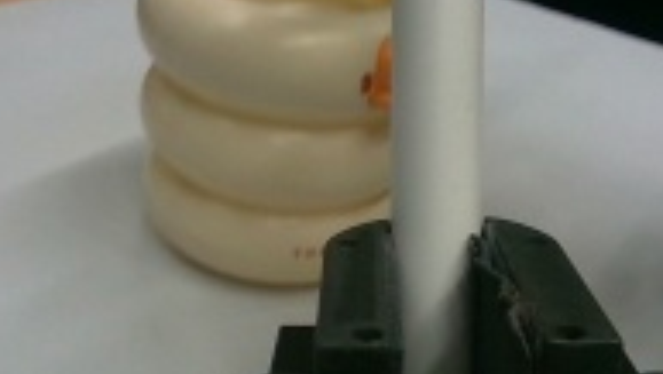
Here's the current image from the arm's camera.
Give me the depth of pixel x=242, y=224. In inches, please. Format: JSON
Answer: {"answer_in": 9.9}
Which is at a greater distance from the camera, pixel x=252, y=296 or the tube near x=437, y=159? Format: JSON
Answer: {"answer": "pixel x=252, y=296"}
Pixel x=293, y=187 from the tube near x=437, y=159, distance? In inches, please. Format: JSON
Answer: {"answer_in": 6.2}
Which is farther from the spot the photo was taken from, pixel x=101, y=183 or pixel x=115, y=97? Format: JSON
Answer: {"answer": "pixel x=115, y=97"}
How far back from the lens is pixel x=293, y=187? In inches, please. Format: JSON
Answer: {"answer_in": 9.5}
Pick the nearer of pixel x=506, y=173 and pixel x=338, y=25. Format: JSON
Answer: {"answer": "pixel x=338, y=25"}
